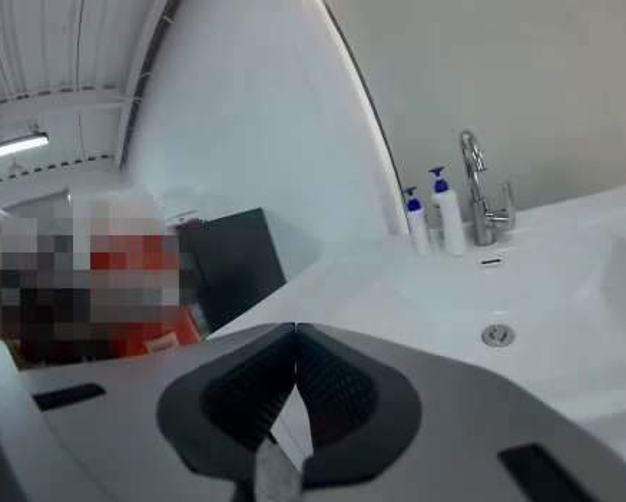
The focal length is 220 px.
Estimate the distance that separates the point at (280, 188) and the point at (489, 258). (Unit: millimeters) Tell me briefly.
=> About 716 mm, straight-line.
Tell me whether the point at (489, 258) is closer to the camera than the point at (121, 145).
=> Yep
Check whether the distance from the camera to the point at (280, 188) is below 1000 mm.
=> Yep
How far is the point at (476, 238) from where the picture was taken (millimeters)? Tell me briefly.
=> 451 mm.
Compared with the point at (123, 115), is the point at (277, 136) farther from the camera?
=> Nope
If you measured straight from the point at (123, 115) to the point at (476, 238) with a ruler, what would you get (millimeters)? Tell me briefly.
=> 3211 mm
